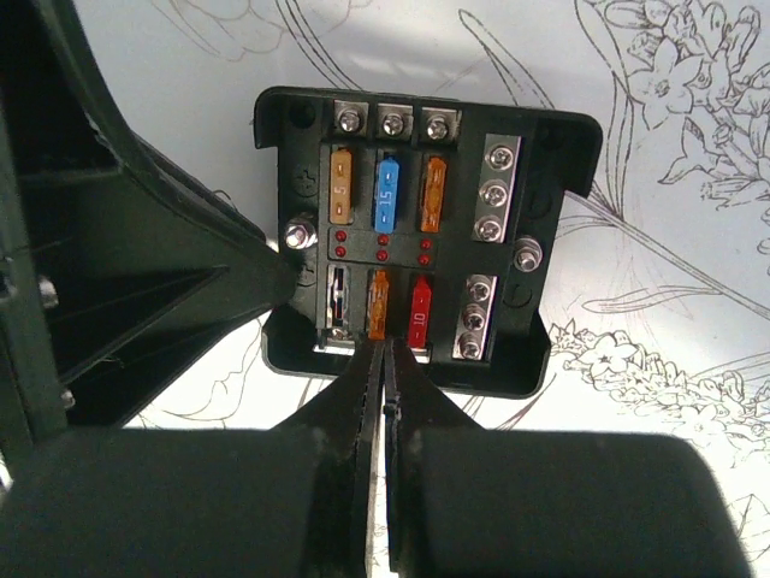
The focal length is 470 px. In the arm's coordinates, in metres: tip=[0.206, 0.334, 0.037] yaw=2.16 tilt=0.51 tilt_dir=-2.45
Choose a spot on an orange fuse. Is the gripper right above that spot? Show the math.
Orange fuse: at (378, 301)
Going straight down, the gripper lands at: (378, 310)
Offset right in the picture: about 0.003 m
Offset up in the picture: about 0.016 m
Picture right, in the arm's axes = (cos(yaw), sin(yaw)) = (cos(2.16), sin(2.16)) = (-0.556, 0.831)
Picture up, in the arm's axes = (-sin(yaw), cos(yaw)) = (-0.831, -0.556)
Move = offset right * picture right + offset up * picture up = 0.003 * (-0.556, 0.831) + 0.016 * (-0.831, -0.556) = (-0.015, -0.006) m
Target = tip + move = (0.206, 0.334) + (-0.015, -0.006) = (0.191, 0.328) m
Distance to move = sqrt((-0.015)^2 + (-0.006)^2) = 0.016 m
Lined up (within 0.02 m)? 0.016 < 0.02, so yes
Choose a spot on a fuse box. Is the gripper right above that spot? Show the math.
Fuse box: at (421, 229)
Going straight down, the gripper lands at: (378, 310)
Offset right in the picture: about 0.015 m
Offset up in the picture: about 0.038 m
Picture right, in the arm's axes = (cos(yaw), sin(yaw)) = (cos(2.16), sin(2.16)) = (-0.556, 0.831)
Picture up, in the arm's axes = (-sin(yaw), cos(yaw)) = (-0.831, -0.556)
Move = offset right * picture right + offset up * picture up = 0.015 * (-0.556, 0.831) + 0.038 * (-0.831, -0.556) = (-0.040, -0.009) m
Target = tip + move = (0.206, 0.334) + (-0.040, -0.009) = (0.166, 0.325) m
Distance to move = sqrt((-0.040)^2 + (-0.009)^2) = 0.041 m
Lined up (within 0.02 m)? 0.041 >= 0.02, so no
